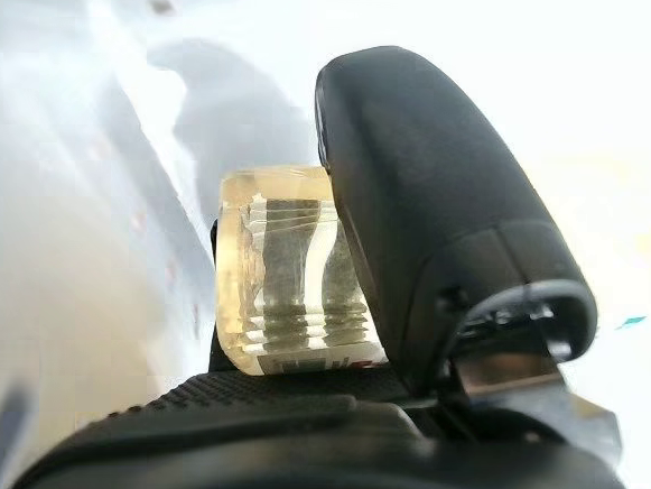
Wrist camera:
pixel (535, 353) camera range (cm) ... 5
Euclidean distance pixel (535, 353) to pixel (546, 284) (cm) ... 1
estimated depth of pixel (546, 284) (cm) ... 4
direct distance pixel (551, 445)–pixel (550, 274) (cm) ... 2
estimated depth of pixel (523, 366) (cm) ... 5
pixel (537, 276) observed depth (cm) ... 4
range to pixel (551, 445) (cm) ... 5
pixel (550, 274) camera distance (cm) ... 4
